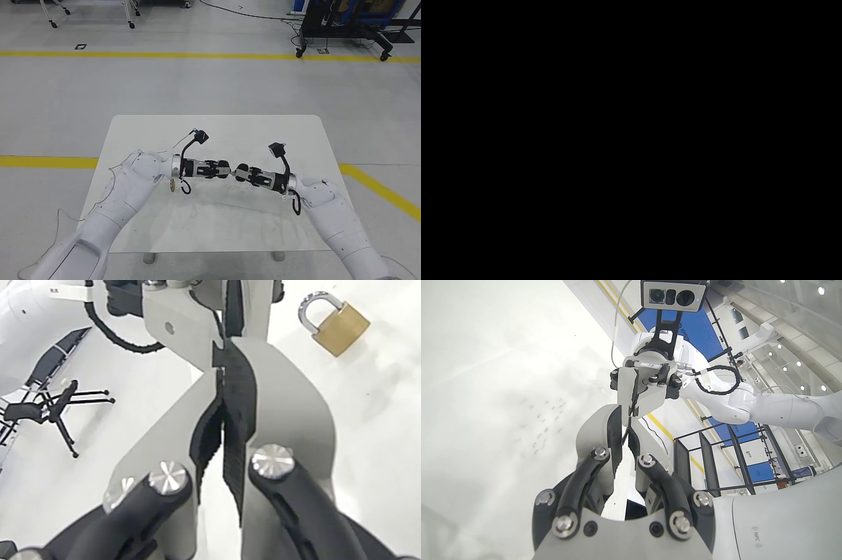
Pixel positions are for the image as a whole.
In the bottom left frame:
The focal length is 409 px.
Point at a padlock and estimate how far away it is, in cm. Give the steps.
Pixel: (337, 322)
Edges: (312, 337), (346, 303)
Apparent size = √((346 − 312)² + (337 − 303)²) = 48 px
True size ≈ 4.2 cm
Distance = focal length × true size / apparent size = 409 × 4.2 / 48 = 35.8 cm
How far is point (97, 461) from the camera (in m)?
3.15
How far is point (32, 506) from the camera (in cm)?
370.7
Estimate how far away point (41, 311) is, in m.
0.37
